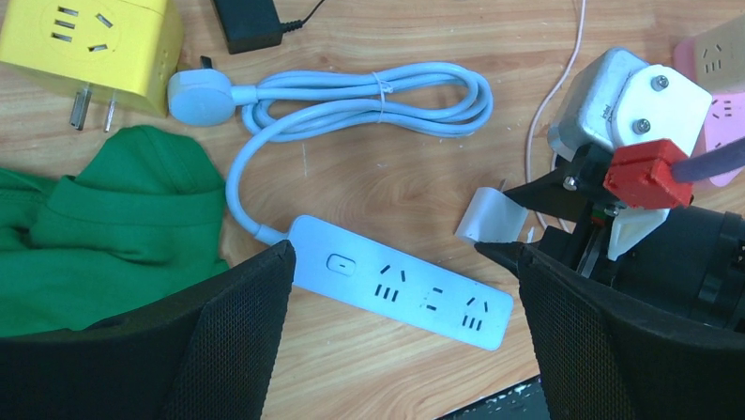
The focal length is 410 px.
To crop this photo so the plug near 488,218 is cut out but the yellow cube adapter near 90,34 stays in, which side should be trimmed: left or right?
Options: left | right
right

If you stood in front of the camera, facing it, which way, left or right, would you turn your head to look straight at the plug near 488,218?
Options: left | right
left

